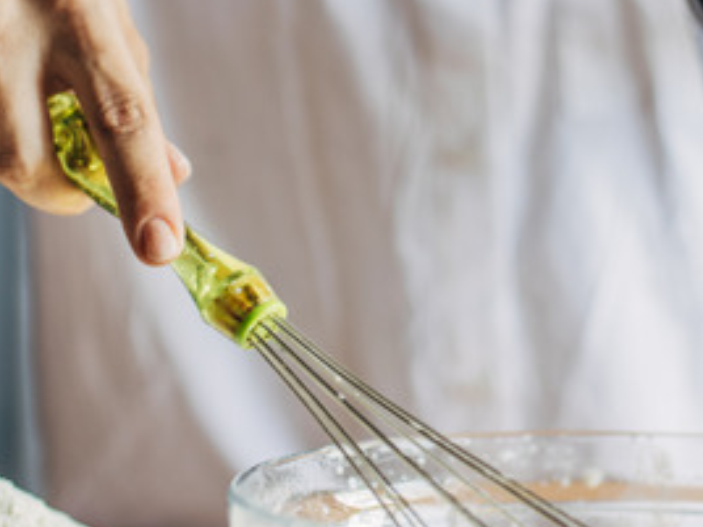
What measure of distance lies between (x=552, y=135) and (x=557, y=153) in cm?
1

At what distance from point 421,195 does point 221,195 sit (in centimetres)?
13

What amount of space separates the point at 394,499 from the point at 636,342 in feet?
1.75

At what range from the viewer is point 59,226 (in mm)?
1054

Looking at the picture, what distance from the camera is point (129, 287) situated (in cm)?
102

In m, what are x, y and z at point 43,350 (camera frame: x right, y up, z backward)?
(-0.21, -0.06, -1.09)

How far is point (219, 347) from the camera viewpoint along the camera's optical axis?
1.02 meters

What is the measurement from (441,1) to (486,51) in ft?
0.14

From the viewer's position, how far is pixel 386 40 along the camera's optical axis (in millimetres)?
990

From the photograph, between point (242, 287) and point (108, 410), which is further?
point (108, 410)

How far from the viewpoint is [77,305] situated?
3.45 ft

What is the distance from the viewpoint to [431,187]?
0.98 metres

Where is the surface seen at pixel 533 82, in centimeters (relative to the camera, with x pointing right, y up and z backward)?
(12, 12, -99)

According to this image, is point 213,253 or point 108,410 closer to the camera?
point 213,253

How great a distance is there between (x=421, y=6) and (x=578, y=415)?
0.93 ft

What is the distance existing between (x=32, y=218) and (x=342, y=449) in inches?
26.1

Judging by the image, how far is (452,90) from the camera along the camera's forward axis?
981 millimetres

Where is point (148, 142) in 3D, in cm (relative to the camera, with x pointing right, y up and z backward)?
(-7, 4, -52)

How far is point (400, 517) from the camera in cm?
51

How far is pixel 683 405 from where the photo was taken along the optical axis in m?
1.02
